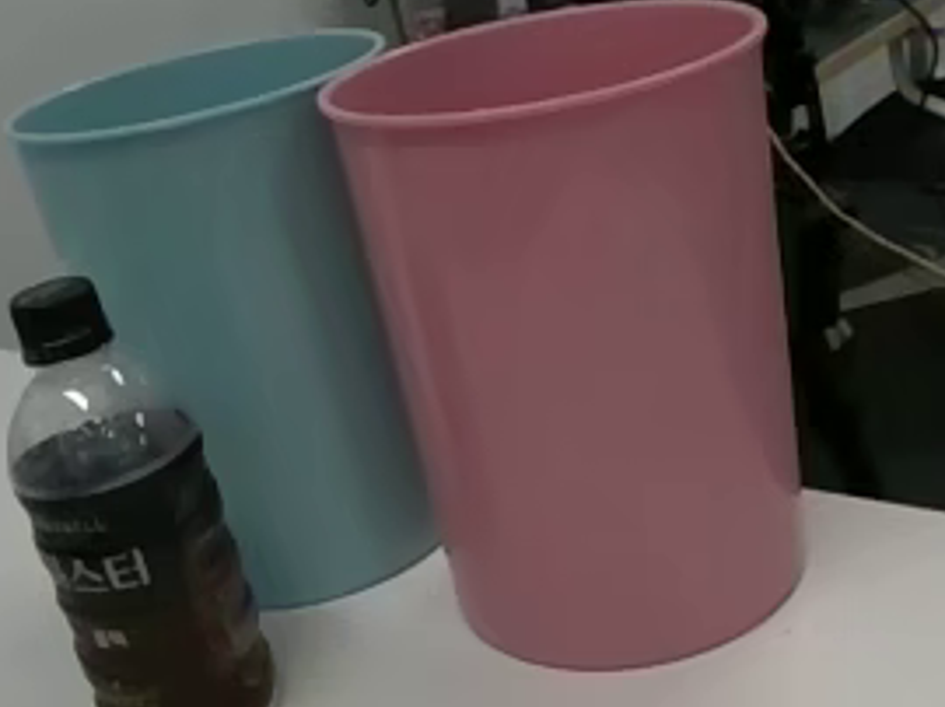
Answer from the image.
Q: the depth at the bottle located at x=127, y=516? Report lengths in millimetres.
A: Its depth is about 476 millimetres.
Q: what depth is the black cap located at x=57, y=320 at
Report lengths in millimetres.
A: Estimated at 465 millimetres.
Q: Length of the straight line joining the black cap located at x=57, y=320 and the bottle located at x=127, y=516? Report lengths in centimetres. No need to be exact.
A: Just about 7 centimetres.
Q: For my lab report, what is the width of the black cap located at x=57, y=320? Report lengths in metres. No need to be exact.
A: 0.03 metres, roughly.
